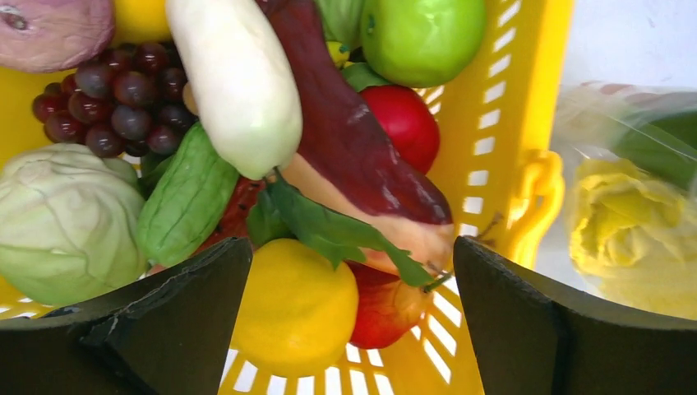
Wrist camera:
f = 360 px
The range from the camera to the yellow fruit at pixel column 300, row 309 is 7.1 inches.
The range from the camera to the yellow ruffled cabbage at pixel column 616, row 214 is 10.6 inches.
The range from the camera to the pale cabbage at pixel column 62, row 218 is 7.3 inches.
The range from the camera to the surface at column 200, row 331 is 4.1 inches.
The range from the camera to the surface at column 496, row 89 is 7.8 inches.
